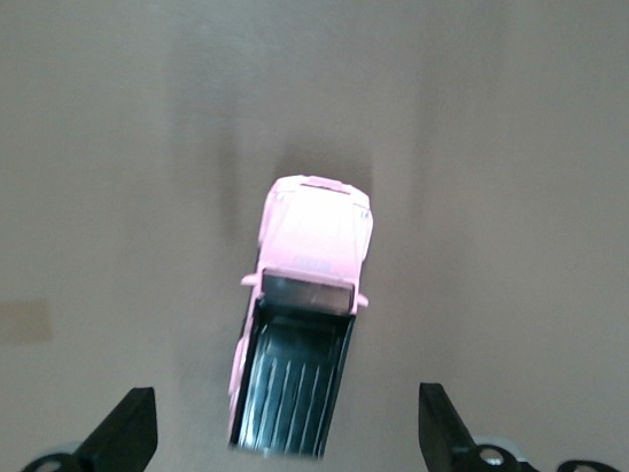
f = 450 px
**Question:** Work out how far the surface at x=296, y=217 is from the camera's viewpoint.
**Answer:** 0.20m

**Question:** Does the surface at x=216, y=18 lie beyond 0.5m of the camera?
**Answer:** no

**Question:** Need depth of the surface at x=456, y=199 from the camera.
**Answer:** 0.23m

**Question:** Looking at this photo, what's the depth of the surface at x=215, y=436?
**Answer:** 0.25m

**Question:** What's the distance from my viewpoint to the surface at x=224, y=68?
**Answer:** 0.21m

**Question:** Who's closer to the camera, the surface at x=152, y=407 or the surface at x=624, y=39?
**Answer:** the surface at x=152, y=407

